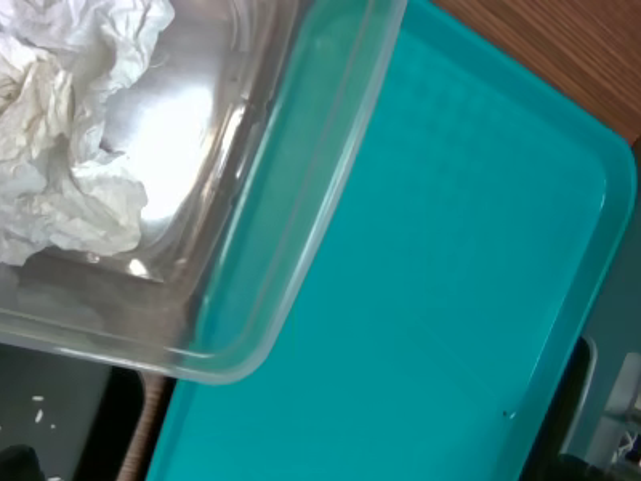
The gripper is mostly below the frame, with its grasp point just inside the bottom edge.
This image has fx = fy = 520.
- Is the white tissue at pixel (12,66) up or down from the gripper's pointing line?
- up
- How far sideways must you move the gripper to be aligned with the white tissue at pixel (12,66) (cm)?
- left: 9.6 centimeters
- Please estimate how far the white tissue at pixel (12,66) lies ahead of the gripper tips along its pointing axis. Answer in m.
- ~0.123 meters
